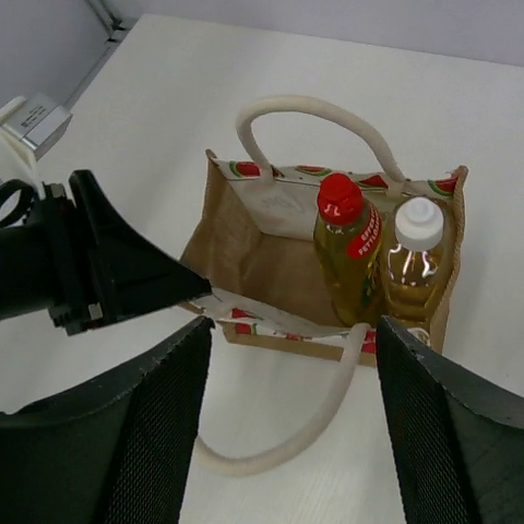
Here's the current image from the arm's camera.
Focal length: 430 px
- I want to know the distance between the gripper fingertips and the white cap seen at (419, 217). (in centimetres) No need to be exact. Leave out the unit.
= 15
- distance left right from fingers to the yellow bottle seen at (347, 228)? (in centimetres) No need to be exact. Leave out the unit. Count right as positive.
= 3
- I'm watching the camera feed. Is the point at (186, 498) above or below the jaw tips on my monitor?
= below
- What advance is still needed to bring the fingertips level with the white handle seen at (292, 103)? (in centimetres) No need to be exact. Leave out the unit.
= 14
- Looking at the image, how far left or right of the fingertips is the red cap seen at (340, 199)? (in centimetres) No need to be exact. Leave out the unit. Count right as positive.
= 3
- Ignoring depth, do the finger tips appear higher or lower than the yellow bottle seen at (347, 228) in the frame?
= lower
